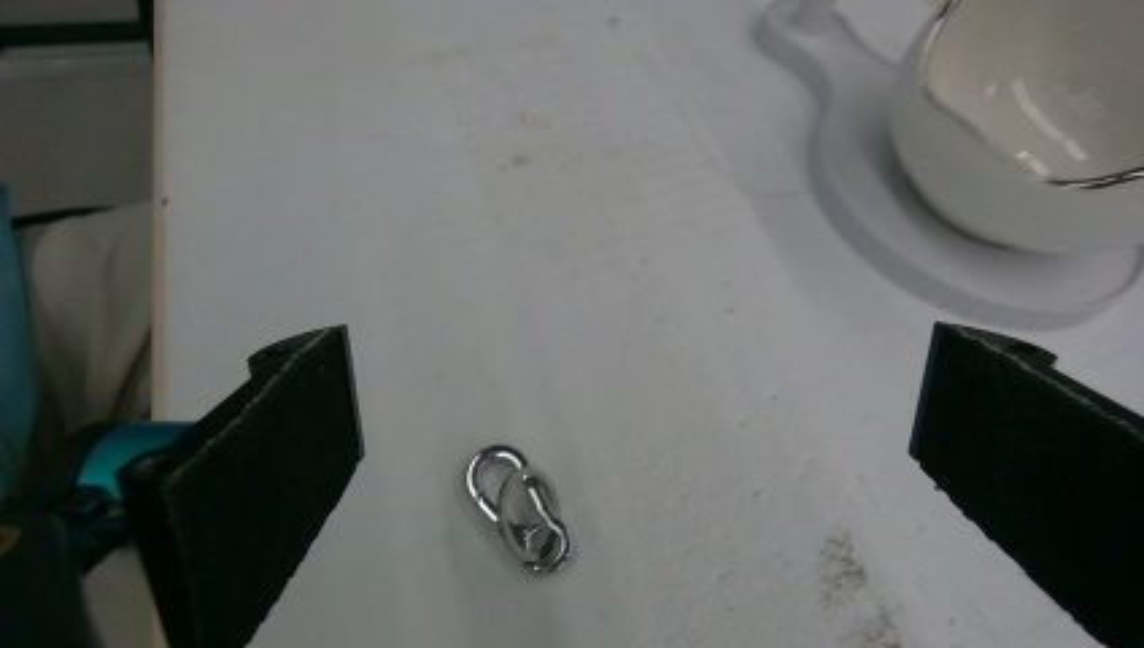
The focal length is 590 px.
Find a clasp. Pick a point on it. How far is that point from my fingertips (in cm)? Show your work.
Where the fingertips would meet: at (617, 368), depth ~ 11.2 cm
Clasp: at (519, 508), depth ~ 20.6 cm
Forward = object depth - fingertip depth = 20.6 - 11.2 = 9.4 cm
Right of the fingertips ~ -2.7 cm
Down from the fingertips ~ 5.6 cm
Distance = sqrt(forward**2 + right**2 + down**2) = sqrt(9.4**2 + (-2.7)**2 + 5.6**2) = 11.3 cm
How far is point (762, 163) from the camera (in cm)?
31.7
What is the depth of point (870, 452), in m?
0.230
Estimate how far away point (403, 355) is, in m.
0.234
